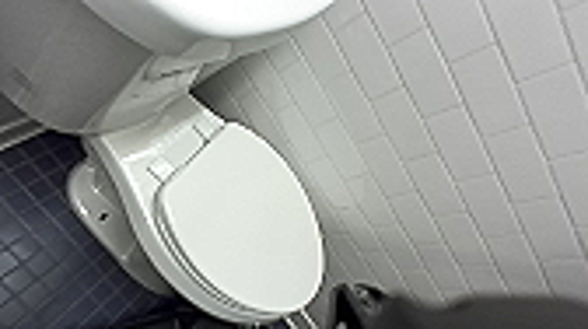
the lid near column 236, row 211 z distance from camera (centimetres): 68.1
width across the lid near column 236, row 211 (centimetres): 42.4
